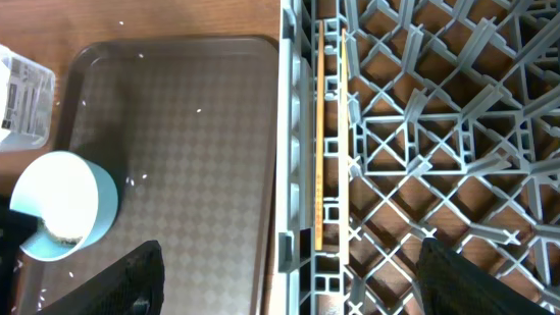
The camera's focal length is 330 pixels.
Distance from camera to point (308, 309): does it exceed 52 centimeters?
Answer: No
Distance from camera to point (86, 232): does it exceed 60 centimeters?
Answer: No
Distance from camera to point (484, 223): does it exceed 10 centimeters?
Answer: Yes
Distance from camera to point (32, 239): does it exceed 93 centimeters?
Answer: No
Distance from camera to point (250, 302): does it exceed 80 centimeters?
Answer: No
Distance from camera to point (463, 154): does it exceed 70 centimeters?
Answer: No
